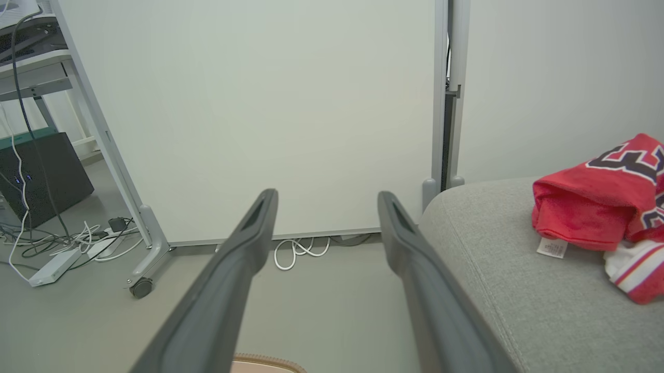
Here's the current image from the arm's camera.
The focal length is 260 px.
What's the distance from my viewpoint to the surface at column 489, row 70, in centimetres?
about 63 cm
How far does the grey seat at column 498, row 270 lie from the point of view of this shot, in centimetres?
about 29 cm
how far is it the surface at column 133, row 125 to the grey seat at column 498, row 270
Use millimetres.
about 963 mm
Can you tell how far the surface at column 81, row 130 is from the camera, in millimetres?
about 2550 mm
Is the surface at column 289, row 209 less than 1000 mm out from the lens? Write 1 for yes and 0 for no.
1
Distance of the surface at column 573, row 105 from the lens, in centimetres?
about 64 cm
